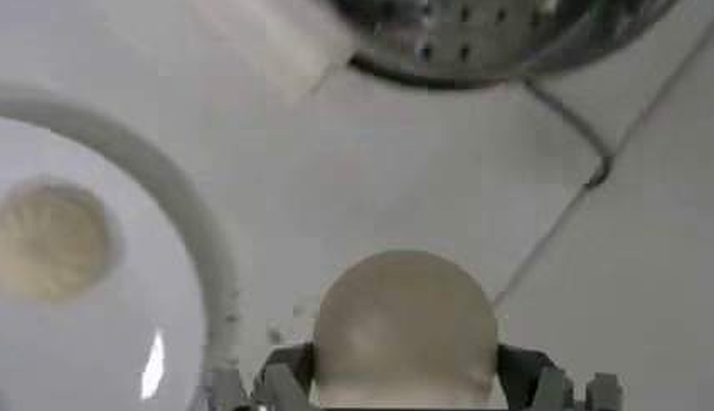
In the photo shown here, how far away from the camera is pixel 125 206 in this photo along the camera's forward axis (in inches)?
17.27

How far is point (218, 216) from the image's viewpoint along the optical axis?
18.73 inches

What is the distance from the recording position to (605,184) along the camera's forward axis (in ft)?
1.868

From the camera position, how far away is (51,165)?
42.0cm

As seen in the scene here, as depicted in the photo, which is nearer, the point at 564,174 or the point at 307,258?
the point at 307,258

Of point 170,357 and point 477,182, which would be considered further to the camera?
point 477,182

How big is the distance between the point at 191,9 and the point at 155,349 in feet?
0.925

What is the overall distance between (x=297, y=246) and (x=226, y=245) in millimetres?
62

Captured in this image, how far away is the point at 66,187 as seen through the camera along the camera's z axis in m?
0.427

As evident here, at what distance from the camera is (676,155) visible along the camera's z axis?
585 millimetres

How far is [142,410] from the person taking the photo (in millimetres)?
485

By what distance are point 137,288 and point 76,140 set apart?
126 mm

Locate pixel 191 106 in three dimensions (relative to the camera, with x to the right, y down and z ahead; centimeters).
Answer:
(-13.4, -7.9, 45.5)

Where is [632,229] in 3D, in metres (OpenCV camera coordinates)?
(0.301, 0.027, 0.588)

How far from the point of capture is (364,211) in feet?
1.671

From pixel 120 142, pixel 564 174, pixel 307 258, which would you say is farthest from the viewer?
pixel 564 174

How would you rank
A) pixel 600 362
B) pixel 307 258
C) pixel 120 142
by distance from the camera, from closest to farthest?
pixel 120 142
pixel 307 258
pixel 600 362

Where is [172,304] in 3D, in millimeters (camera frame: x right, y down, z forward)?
(-156, 84, 471)

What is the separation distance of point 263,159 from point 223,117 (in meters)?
0.048

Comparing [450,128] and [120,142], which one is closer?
[120,142]

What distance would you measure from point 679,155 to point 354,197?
1.200 ft

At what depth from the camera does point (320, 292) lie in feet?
1.678

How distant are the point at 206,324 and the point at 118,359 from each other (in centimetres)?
7.6
